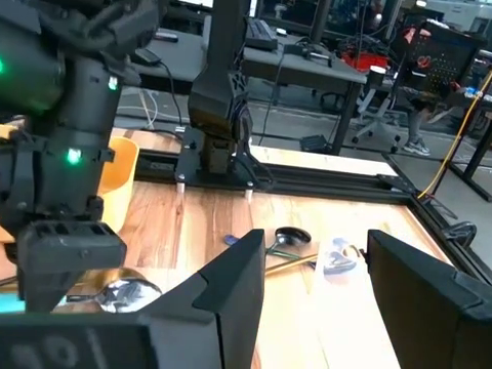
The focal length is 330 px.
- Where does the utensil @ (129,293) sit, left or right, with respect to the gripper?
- Going by the photo, left.
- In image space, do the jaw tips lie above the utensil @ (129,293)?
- Yes.
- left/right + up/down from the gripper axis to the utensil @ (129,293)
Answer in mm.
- You'd move 173 millimetres to the left and 166 millimetres down.
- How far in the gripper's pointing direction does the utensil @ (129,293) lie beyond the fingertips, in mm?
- 179 millimetres ahead.
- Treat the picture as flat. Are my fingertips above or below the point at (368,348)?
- In the picture, the fingertips are above the point at (368,348).
